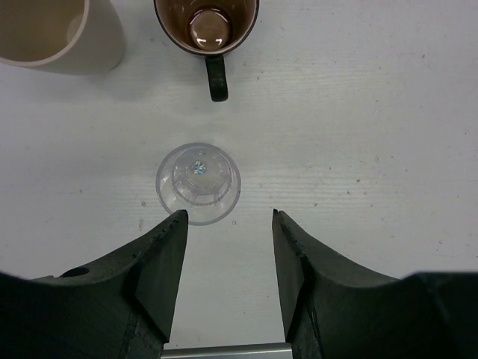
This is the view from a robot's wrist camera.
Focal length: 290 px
the cup seen at [208, 28] lateral side vs the fingertips: Left
remaining stroke from the jaw tips to the cup seen at [208, 28]: 19.3 cm
